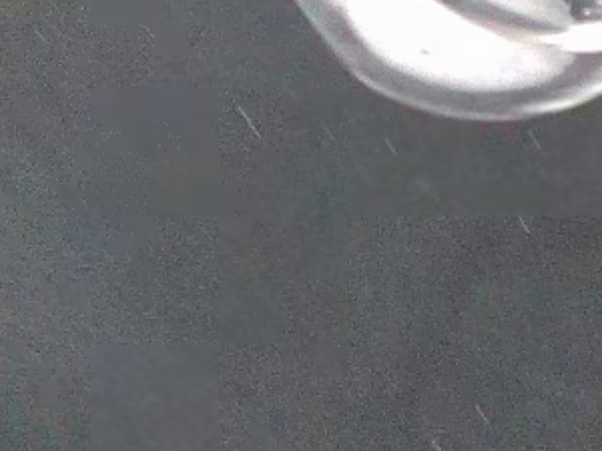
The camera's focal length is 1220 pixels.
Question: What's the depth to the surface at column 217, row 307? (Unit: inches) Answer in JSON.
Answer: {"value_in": 9.8}

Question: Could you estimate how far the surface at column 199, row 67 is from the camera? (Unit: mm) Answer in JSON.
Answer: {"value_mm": 308}

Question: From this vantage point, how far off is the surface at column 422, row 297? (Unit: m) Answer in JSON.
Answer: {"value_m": 0.243}

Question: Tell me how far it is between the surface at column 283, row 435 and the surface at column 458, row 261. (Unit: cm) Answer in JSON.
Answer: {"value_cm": 5.3}

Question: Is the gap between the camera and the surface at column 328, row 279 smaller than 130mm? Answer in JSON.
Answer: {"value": false}

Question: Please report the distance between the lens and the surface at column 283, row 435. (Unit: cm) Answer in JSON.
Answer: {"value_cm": 22.4}

